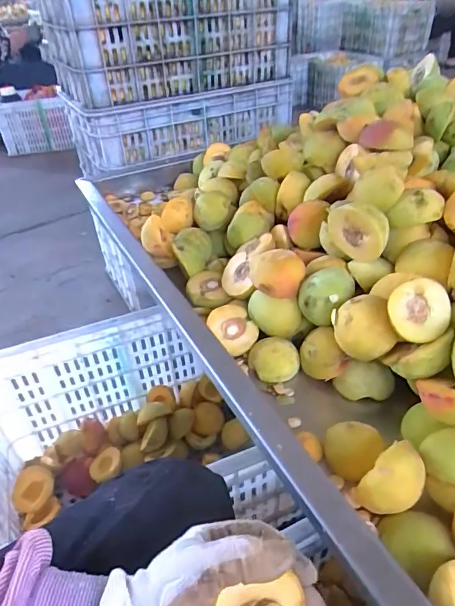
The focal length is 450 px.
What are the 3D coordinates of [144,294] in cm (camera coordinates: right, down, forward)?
(-21.8, -2.3, 118.5)

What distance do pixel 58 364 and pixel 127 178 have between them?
1.273 feet

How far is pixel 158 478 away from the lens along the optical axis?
336mm

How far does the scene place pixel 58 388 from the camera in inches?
31.97

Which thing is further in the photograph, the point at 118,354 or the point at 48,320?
the point at 48,320

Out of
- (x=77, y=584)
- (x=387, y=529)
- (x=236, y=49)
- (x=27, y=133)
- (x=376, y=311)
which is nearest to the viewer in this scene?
(x=77, y=584)

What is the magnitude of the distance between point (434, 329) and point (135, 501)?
0.935 feet

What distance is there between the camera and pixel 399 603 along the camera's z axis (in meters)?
0.262

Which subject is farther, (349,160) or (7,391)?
(7,391)

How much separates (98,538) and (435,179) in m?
0.486

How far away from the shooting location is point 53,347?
2.496 ft

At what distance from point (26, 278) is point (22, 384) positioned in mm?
758

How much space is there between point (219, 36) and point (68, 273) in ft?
2.937

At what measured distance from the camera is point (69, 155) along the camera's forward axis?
8.072ft

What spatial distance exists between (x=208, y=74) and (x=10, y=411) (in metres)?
0.815

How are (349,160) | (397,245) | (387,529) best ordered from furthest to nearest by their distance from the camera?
(349,160) → (397,245) → (387,529)

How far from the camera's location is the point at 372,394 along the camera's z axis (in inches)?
17.57

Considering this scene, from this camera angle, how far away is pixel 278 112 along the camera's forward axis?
114.7cm

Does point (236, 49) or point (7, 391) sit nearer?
point (7, 391)

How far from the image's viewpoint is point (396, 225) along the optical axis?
0.467m

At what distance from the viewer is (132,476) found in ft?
1.122

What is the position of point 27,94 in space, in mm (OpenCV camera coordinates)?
(-1103, -1153, 2475)

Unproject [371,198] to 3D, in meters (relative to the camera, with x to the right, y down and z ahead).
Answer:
(0.152, -0.111, 0.475)
